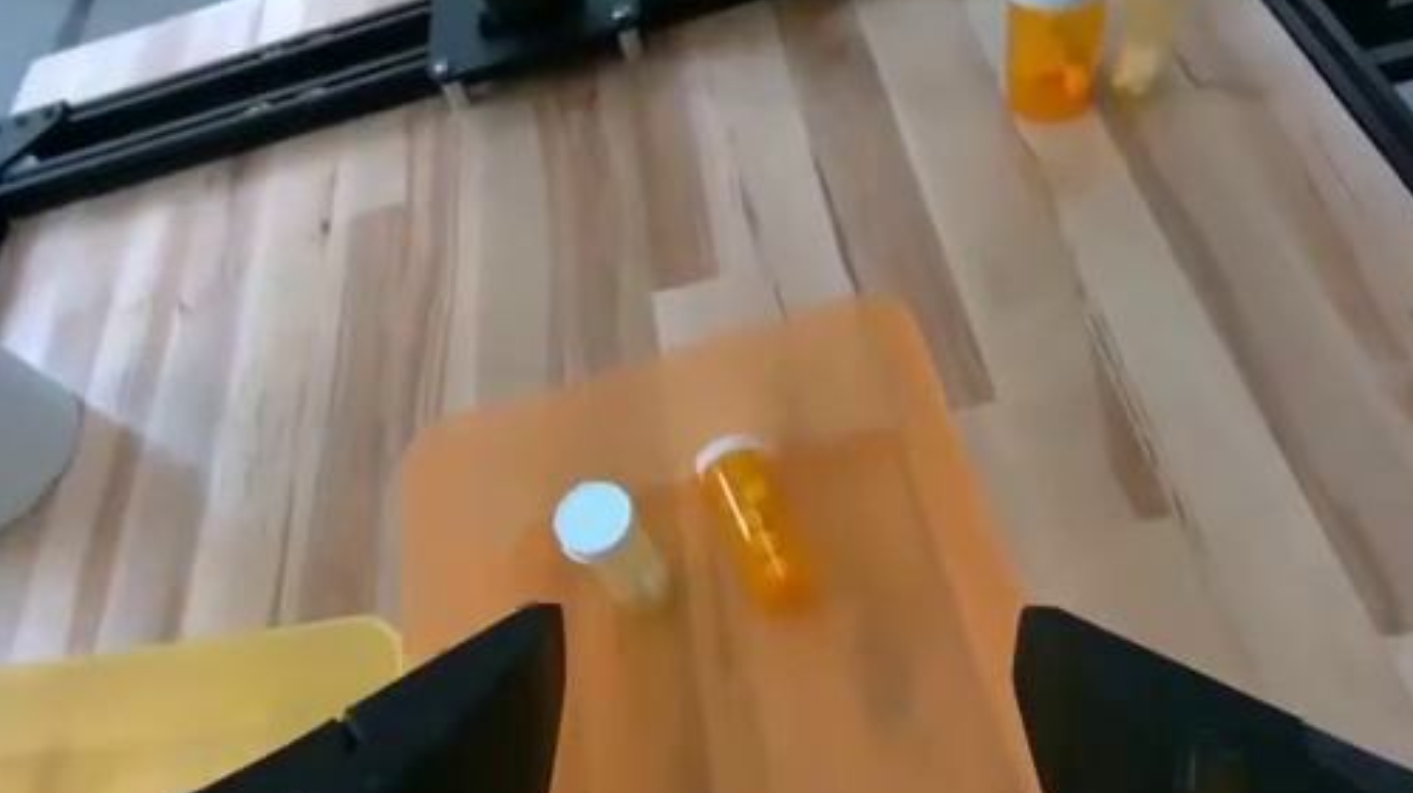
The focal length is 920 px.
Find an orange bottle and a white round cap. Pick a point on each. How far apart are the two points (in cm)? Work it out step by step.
Orange bottle: pixel (729, 465), depth ≈ 35.5 cm
White round cap: pixel (596, 502), depth ≈ 30.4 cm
Offset in the image plane ≈ 4.6 cm
Depth offset = 35.5 − 30.4 = 5.1 cm
Distance = √(offset in the image plane² + depth offset²) = √(4.6² + 5.1²) = 6.9 cm
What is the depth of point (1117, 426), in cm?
34.9
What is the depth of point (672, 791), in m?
0.318
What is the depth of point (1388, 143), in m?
0.386
